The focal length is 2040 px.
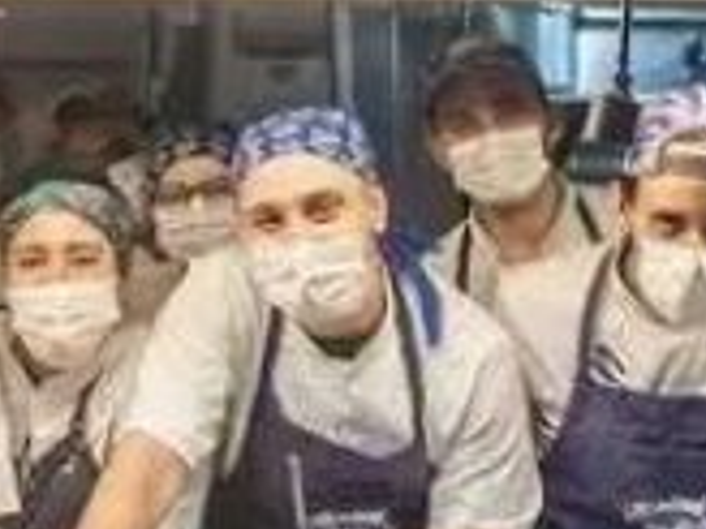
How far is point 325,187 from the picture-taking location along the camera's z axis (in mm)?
3138

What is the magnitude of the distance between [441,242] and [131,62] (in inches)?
42.4

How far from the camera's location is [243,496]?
3285 millimetres

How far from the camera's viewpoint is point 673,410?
3.35m

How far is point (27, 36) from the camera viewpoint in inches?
178

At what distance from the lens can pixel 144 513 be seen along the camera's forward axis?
2.98 meters

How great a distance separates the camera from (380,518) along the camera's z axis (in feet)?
10.7

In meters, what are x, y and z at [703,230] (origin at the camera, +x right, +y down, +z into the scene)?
(0.54, -0.05, 3.21)

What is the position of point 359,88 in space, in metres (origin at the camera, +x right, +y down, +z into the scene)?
(0.01, -0.40, 4.62)

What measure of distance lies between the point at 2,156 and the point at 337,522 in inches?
49.9

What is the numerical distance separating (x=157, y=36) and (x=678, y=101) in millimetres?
1669

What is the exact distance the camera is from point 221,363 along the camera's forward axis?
3.14 meters

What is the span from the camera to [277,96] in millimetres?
4614

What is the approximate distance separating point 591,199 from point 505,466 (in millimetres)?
779

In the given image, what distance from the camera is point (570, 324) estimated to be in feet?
11.2

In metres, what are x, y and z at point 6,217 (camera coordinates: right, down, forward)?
(-0.57, -0.08, 3.31)
